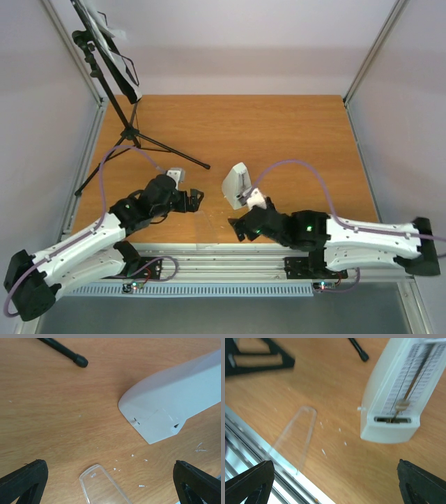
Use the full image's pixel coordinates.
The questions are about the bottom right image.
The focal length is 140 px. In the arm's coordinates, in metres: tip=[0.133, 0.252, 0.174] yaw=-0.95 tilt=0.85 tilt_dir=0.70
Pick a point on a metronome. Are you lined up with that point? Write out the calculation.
Metronome: pixel (391, 429)
Going straight down, the gripper lands at: (344, 473)
Offset right in the picture ≈ 0.078 m
Offset up in the picture ≈ 0.063 m
Picture right, in the arm's axes = (cos(yaw), sin(yaw)) = (cos(-0.95), sin(-0.95)) = (0.582, -0.813)
Picture up, in the arm's axes = (-sin(yaw), cos(yaw)) = (0.813, 0.582)
Move = offset right · picture right + offset up · picture up = 0.078 · (0.582, -0.813) + 0.063 · (0.813, 0.582) = (0.097, -0.027) m
New position = tip + move = (0.133, 0.252) + (0.097, -0.027) = (0.230, 0.225) m
Distance to move = √(0.097² + (-0.027)²) = 0.101 m
Lined up (within 0.02 m)? 0.101 ≥ 0.02, so no
